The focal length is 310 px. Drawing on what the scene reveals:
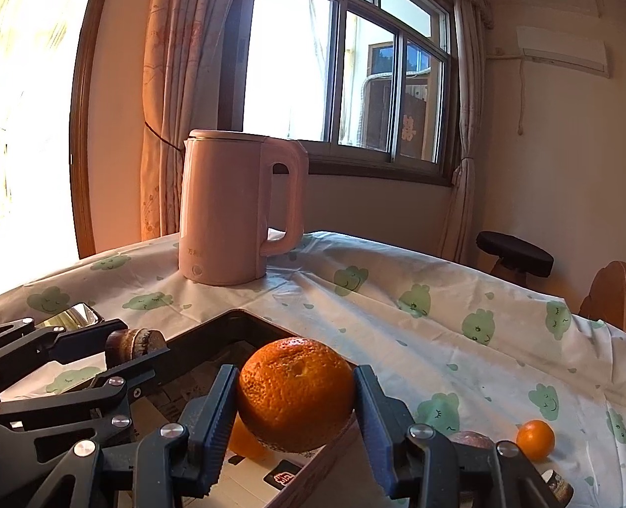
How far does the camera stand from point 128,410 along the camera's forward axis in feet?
0.311

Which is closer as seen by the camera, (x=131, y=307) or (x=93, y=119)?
(x=131, y=307)

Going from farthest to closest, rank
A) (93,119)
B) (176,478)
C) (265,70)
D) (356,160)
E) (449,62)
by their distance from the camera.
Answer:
(449,62) → (356,160) → (265,70) → (93,119) → (176,478)

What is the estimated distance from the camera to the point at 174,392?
0.697 feet

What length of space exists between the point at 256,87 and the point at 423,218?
1.411m

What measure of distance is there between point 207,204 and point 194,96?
69.5 centimetres

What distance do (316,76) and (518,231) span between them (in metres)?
1.882

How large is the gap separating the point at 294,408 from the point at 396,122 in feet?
6.267

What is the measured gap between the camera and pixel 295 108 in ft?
4.373

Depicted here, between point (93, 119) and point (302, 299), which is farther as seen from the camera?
point (93, 119)

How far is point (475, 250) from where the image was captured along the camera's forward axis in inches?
86.52

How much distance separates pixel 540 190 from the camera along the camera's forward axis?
184.2cm

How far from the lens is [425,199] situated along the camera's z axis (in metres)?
2.001

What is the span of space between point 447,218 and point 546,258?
2.776ft

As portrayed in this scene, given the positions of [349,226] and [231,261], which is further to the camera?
[349,226]

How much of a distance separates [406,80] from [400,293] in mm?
1884

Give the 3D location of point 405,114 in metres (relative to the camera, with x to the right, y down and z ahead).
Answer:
(0.622, -0.948, 1.817)

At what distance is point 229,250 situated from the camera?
406 mm

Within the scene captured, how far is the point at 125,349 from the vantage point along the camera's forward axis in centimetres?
14.0

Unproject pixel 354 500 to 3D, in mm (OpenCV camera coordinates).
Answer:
(29, 153, 143)

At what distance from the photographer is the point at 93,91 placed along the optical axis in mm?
708

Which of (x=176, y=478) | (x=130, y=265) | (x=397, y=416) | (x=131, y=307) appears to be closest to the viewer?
(x=176, y=478)

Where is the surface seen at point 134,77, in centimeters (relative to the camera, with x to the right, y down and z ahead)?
(-56.9, -61.5, 76.1)
